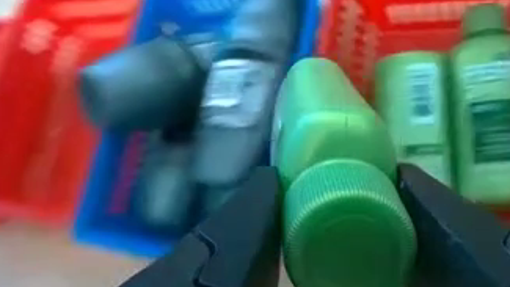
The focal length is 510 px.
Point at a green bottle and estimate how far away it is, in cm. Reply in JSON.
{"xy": [350, 243], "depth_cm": 8.3}
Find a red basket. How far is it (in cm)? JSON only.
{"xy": [19, 174], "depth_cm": 35.2}
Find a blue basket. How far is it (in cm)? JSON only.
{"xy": [193, 5], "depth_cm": 30.5}
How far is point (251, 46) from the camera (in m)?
0.241
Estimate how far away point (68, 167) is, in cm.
35.9
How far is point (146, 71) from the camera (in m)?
0.243
